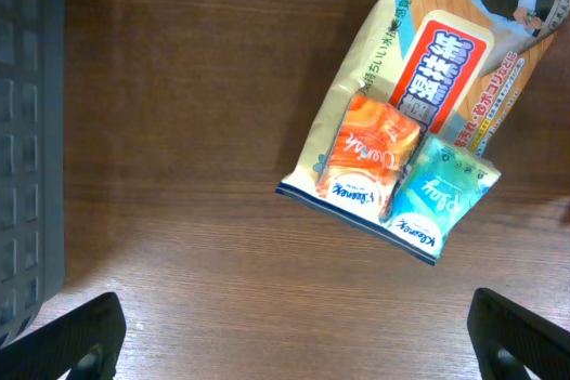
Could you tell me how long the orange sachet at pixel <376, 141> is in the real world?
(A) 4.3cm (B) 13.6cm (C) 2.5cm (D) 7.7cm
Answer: (D)
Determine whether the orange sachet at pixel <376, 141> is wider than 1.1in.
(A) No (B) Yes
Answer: (B)
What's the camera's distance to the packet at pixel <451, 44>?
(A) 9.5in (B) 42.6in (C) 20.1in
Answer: (A)
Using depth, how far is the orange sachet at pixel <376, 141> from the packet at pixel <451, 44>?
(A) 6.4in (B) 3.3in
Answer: (B)
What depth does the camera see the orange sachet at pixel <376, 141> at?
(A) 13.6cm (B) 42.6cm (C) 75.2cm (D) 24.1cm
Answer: (D)
